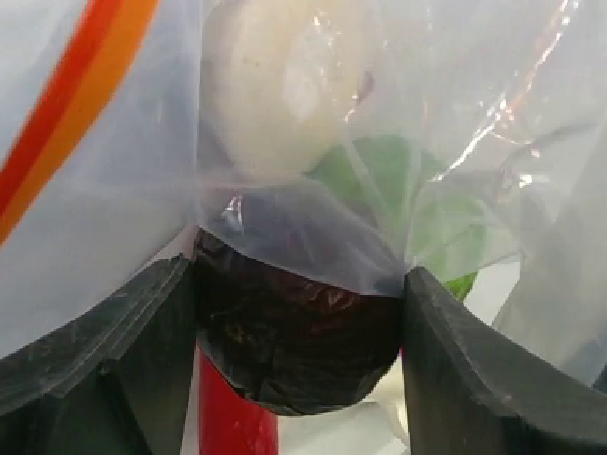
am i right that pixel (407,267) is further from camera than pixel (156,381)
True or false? true
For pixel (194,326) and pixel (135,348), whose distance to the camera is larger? pixel (194,326)
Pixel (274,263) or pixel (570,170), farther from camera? pixel (570,170)
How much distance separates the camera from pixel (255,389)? 0.135 metres
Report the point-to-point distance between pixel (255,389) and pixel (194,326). 0.018 metres
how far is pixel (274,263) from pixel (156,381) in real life 0.034 metres
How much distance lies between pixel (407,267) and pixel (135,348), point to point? 0.059 metres
